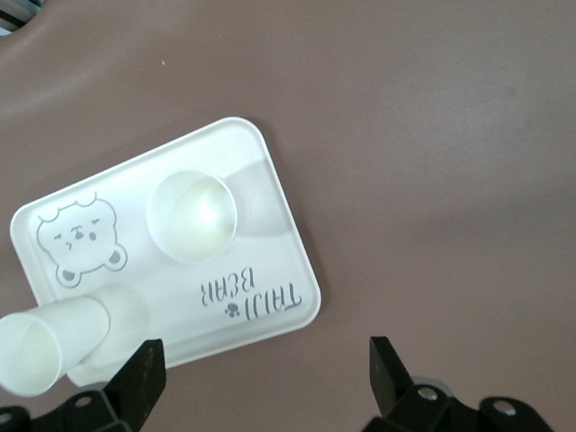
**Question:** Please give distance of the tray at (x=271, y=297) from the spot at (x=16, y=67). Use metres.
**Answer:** About 0.377 metres

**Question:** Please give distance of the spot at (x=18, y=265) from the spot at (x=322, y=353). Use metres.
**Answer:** About 0.367 metres

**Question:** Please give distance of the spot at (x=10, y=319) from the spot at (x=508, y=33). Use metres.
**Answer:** About 0.516 metres

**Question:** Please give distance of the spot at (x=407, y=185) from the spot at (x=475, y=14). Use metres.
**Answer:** About 0.165 metres

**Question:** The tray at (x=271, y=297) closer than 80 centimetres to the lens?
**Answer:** Yes

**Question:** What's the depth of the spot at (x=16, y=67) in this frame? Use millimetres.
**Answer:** About 381 millimetres

